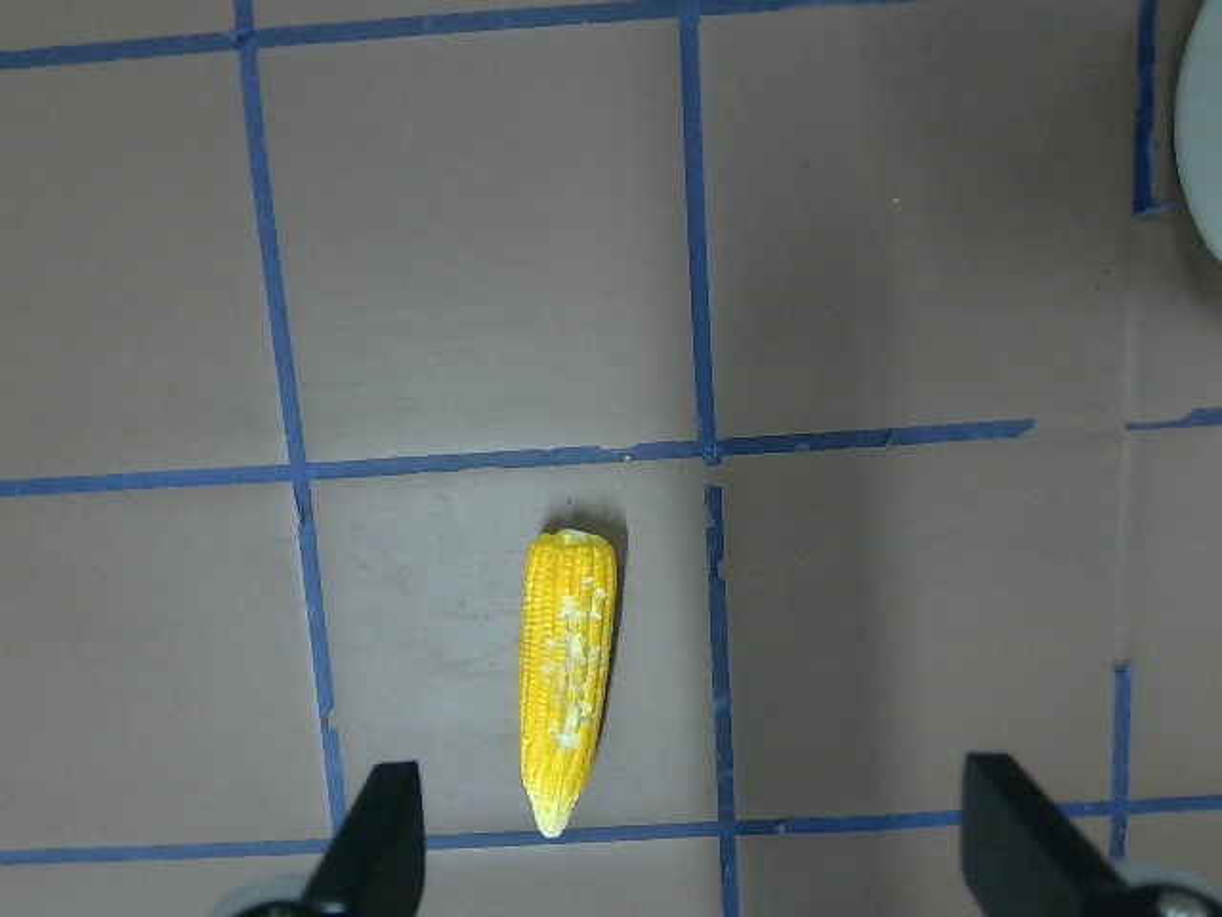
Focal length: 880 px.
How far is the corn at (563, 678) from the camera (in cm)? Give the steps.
Actual size ≈ 17.7 cm
Edges: (552, 836), (574, 531)
Size in the image = √((574 − 552)² + (836 − 531)²) = 306 px
Depth = focal length × actual size ÷ size in the image = 880 × 17.7 ÷ 306 = 50.9 cm
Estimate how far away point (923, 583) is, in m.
0.514
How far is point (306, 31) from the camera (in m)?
0.467
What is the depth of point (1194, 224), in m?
0.476
